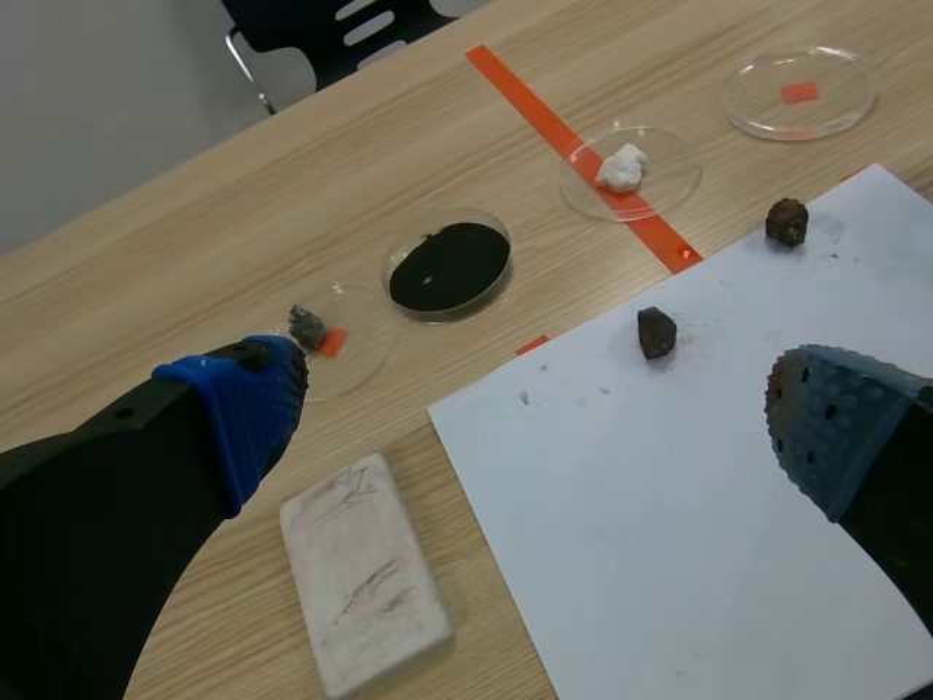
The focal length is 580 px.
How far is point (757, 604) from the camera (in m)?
0.24
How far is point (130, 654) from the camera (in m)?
0.07
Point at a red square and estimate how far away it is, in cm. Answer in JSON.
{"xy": [798, 92], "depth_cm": 38.7}
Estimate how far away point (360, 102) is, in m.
0.53
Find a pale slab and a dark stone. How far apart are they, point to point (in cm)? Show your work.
Pale slab: at (365, 576), depth ≈ 27.1 cm
Dark stone: at (656, 334), depth ≈ 29.8 cm
Gap in the image plane ≈ 18.7 cm
Depth gap = 29.8 − 27.1 = 2.7 cm
Distance = √(gap in the image plane² + depth gap²) = √(18.7² + 2.7²) = 18.9 cm
